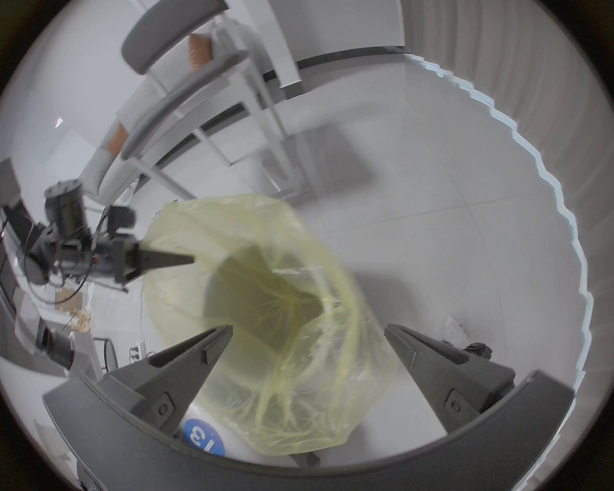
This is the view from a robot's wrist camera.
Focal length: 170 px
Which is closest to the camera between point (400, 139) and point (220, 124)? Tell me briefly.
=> Point (400, 139) is nearer.
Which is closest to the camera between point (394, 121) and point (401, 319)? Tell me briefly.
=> Point (401, 319) is nearer.
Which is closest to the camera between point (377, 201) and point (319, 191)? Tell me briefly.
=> Point (377, 201) is nearer.
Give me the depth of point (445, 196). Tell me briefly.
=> It's roughly 41.5 cm from the lens.
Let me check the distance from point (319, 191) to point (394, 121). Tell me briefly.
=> About 50.3 cm, straight-line.
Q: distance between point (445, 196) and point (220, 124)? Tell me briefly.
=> About 156.3 cm.
